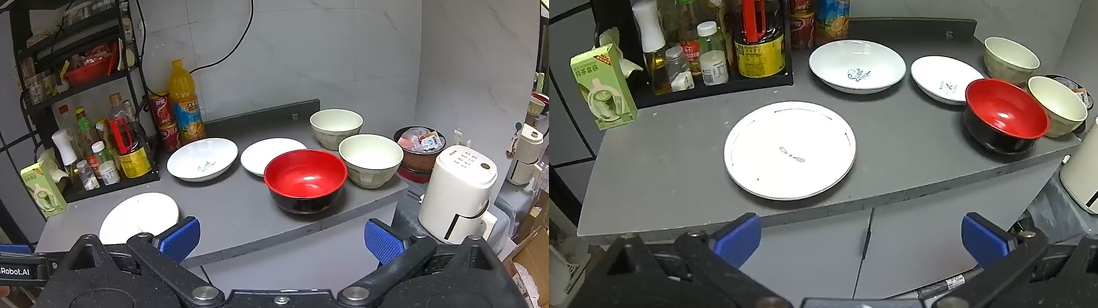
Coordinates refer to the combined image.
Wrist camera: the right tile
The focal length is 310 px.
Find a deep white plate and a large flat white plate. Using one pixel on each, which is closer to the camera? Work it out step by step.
Deep white plate: pixel (857, 64), depth: about 67.3 cm
Large flat white plate: pixel (790, 150), depth: about 47.1 cm
Comparison: 47.1 < 67.3
Closer to the camera: large flat white plate
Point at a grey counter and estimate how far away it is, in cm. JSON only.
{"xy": [678, 164], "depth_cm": 43.4}
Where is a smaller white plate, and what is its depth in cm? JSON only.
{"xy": [943, 78], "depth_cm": 66.9}
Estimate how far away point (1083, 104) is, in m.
0.550
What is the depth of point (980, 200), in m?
0.582
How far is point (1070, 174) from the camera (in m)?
0.774
